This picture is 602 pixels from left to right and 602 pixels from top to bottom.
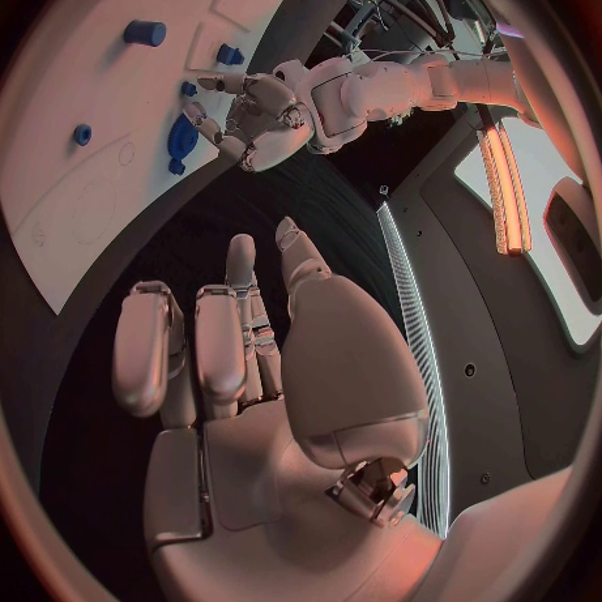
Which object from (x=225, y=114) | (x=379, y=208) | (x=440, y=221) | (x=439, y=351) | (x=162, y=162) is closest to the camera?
(x=162, y=162)

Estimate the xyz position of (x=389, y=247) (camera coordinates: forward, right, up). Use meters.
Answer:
(2.419, 1.344, 0.639)

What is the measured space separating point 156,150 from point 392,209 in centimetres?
322.5

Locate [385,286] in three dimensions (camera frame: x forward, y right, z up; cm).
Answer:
(186.2, 96.2, 12.6)

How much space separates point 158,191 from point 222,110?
0.564ft

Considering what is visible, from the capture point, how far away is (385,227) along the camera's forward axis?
8.618 ft

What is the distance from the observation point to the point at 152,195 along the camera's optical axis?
0.627ft

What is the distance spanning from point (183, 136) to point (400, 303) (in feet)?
7.48

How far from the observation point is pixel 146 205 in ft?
0.63

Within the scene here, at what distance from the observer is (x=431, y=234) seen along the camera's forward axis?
1.80 m

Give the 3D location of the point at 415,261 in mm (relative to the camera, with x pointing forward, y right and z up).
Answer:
(1928, 1451, 386)

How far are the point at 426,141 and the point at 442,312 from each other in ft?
8.20

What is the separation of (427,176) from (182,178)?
10.392ft

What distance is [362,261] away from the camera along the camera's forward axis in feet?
5.48

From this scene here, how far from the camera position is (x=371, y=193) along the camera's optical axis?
2777 millimetres

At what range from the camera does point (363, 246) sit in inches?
72.72

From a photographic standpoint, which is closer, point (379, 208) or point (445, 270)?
point (445, 270)

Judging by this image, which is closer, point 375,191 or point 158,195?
point 158,195

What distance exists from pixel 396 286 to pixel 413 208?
1063mm

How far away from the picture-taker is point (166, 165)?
18.6 centimetres

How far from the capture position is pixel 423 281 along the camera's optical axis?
174.7 cm

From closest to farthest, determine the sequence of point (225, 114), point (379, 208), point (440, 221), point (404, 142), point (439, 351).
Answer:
point (225, 114) < point (439, 351) < point (440, 221) < point (404, 142) < point (379, 208)
